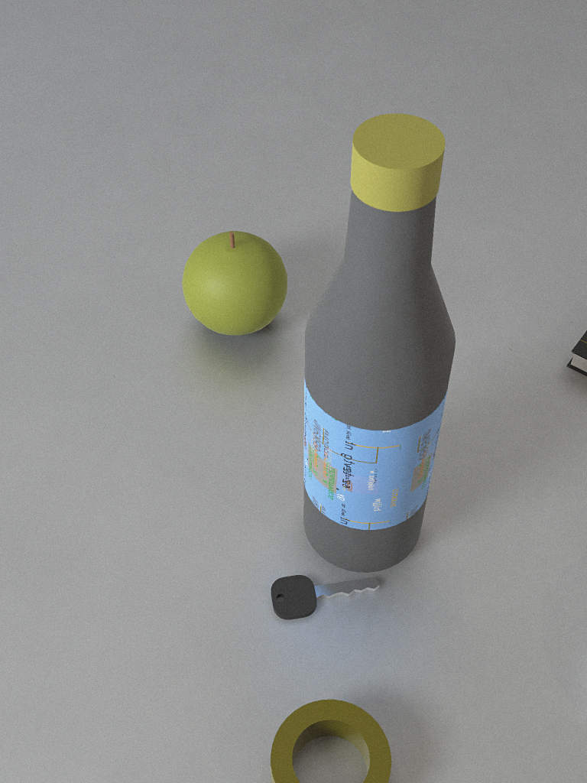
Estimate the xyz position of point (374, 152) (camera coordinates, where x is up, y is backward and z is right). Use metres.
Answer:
(0.076, -0.308, 0.026)

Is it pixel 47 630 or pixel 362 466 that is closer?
pixel 362 466

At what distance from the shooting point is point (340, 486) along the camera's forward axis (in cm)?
42.0

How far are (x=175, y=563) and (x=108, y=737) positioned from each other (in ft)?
0.29

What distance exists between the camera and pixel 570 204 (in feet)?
2.12

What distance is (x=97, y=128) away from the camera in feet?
2.31

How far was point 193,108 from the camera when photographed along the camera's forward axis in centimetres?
71.9

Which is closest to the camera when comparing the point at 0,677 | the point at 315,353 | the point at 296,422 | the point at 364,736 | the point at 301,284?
the point at 315,353

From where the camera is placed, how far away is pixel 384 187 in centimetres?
30.9

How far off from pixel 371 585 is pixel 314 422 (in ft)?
0.34

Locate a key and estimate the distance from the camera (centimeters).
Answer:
(308, 594), 46.0 centimeters

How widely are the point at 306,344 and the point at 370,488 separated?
0.245 ft

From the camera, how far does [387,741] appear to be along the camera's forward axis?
400mm

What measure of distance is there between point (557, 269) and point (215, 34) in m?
0.36

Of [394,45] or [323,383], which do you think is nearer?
[323,383]

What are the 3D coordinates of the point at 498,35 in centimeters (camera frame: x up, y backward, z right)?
(28.9, -78.1, 16.7)

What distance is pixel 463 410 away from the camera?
535 mm

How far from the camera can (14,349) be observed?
1.855ft
